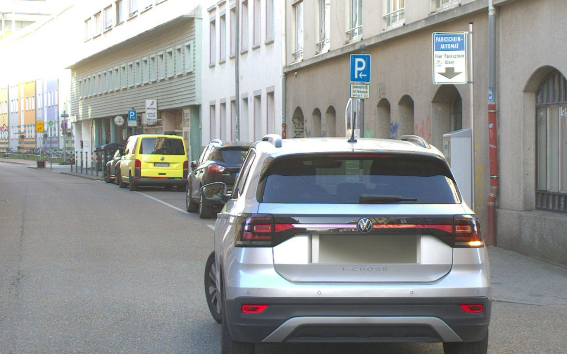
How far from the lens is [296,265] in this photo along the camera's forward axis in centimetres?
799

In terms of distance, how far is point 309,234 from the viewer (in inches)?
314

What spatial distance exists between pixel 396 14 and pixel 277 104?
46.8ft

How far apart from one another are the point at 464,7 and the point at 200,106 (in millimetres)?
34904

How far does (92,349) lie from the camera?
9.86 metres

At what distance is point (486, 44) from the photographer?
19602 mm

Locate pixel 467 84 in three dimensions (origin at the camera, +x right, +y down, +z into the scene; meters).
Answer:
(2.67, -1.34, 19.25)

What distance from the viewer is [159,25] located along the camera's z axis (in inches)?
2460

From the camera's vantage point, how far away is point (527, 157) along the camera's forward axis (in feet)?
59.6

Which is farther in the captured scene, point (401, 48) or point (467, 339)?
point (401, 48)

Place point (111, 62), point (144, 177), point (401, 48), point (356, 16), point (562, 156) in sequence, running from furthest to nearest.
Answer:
point (111, 62) → point (144, 177) → point (356, 16) → point (401, 48) → point (562, 156)

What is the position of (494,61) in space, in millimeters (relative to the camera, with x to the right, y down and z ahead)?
(3099, -1678, 19476)

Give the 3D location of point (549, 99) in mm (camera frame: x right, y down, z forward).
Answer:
(3576, -1032, 17837)

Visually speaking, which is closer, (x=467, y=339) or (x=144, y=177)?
(x=467, y=339)

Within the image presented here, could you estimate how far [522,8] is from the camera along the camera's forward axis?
60.3 feet

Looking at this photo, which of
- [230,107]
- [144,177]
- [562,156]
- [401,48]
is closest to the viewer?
[562,156]

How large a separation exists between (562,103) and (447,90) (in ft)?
15.6

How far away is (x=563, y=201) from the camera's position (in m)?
17.5

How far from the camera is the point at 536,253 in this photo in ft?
58.0

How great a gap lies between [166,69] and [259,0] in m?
18.4

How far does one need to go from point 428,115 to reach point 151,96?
137 feet

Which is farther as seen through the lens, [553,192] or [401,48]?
[401,48]

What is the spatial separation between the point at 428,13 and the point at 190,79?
3240 cm
